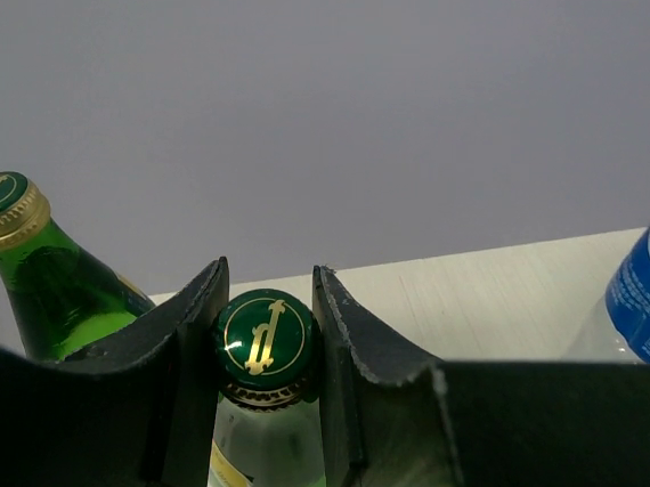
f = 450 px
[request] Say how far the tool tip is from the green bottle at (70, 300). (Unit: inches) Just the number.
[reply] 3.6
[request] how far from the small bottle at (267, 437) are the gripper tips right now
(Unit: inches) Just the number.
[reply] 2.0
